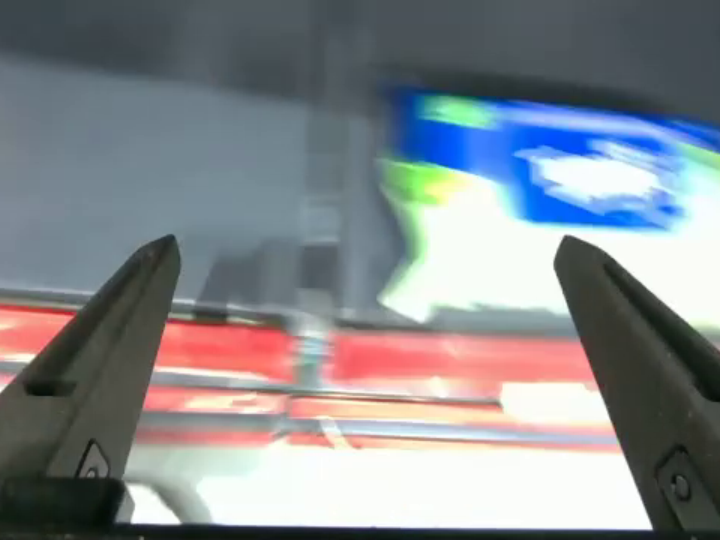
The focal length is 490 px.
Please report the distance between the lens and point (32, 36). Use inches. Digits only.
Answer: 10.9
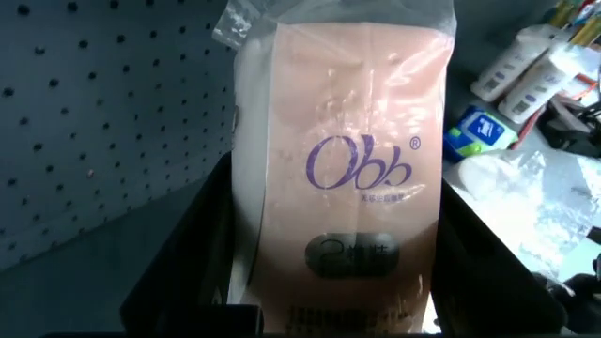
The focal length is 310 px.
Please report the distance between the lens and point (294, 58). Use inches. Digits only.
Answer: 3.4
